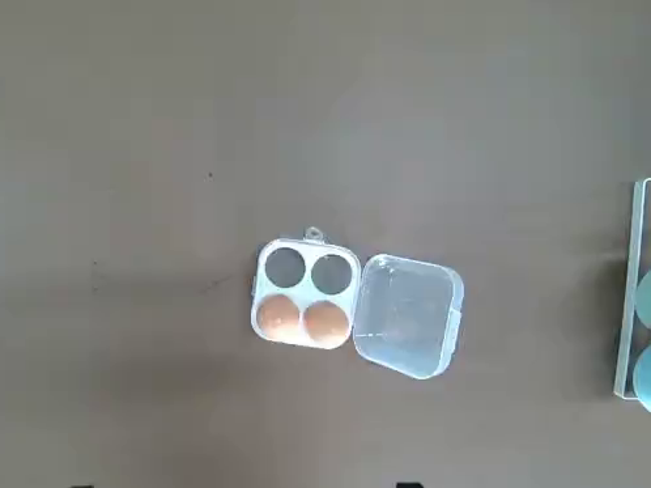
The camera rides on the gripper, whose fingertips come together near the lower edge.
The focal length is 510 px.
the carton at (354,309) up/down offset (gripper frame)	up by 1.4 cm
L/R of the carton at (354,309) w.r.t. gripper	right
